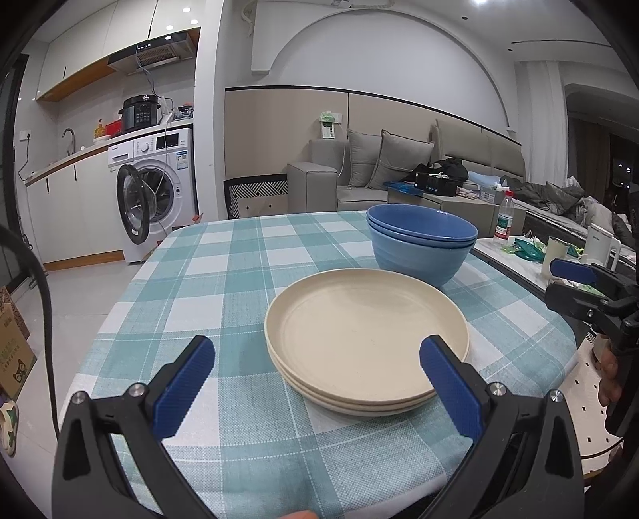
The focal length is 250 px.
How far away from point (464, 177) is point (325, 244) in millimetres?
1537

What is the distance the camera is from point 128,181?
41.27 inches

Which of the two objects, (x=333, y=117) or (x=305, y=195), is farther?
(x=333, y=117)

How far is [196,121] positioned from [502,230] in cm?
162.6

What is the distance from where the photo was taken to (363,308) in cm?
27.2

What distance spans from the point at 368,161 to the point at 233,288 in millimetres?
1626

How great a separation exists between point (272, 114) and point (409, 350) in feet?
6.441

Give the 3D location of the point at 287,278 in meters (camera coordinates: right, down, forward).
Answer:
(-0.046, 0.019, 0.366)

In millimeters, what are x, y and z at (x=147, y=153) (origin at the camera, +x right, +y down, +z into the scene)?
(-1003, -660, 1072)

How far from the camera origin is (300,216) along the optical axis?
67.2cm

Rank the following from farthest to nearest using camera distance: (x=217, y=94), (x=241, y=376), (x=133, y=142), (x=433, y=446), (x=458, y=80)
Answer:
1. (x=458, y=80)
2. (x=217, y=94)
3. (x=133, y=142)
4. (x=241, y=376)
5. (x=433, y=446)

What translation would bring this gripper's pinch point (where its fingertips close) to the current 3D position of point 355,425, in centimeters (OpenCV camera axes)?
(2.9, 8.8, 2.7)

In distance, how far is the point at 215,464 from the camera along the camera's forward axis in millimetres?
119

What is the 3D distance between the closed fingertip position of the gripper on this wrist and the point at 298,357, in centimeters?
8.8

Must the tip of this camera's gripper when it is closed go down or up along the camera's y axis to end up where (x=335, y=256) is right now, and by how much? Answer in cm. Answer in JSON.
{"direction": "up", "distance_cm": 5.2}

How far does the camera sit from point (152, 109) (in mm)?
1078

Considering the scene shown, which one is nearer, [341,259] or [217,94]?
[341,259]

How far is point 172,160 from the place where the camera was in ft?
3.764

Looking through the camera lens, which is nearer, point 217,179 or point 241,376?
point 241,376

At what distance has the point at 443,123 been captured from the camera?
6.050ft

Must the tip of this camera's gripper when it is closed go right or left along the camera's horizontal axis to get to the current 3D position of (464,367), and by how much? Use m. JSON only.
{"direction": "right", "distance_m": 0.056}

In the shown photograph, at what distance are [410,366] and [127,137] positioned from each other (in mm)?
1745

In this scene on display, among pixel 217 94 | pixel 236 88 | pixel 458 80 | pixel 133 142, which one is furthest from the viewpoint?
pixel 458 80

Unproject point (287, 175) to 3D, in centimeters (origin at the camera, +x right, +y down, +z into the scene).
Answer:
(-24.8, -72.8, 187.4)

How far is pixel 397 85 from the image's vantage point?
5.658ft

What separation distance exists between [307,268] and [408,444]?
30.2 centimetres

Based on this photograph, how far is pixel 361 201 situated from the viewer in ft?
4.415
